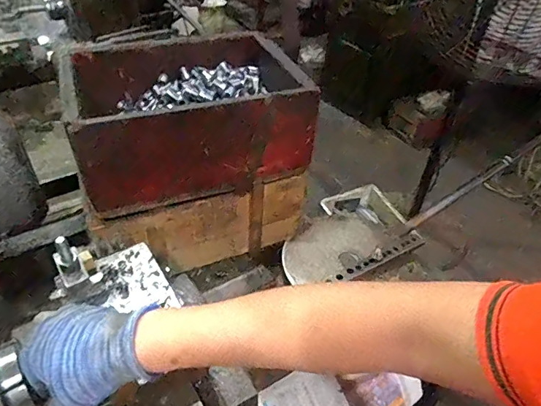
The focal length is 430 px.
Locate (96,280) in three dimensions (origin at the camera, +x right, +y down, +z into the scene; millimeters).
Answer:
(-197, 87, 490)

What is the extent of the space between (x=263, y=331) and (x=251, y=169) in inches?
15.18

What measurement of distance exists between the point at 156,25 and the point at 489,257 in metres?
1.676

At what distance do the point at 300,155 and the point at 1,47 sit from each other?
82.5cm

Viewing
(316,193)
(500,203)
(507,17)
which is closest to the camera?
(316,193)

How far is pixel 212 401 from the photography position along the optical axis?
0.461 meters

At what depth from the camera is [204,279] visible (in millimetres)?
767

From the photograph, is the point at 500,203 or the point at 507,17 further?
the point at 500,203

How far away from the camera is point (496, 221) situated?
1969mm

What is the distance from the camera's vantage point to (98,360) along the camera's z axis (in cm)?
33.6

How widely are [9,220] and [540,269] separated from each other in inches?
79.26

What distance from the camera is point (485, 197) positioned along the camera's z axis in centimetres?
202.2

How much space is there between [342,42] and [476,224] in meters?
1.328

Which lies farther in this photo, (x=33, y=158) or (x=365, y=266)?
(x=33, y=158)

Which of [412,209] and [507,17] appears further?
[412,209]

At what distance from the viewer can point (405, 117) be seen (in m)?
2.563

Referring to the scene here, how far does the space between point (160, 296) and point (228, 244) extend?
0.921 feet

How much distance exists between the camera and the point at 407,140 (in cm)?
262.6

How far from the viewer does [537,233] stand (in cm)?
194.7

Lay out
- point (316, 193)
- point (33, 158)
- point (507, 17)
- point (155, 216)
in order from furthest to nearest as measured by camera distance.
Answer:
point (507, 17) → point (33, 158) → point (316, 193) → point (155, 216)

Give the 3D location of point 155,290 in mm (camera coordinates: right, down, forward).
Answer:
(-135, 103, 504)

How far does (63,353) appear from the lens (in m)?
0.342

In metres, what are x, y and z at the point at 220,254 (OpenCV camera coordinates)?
(-0.089, 0.092, 0.778)
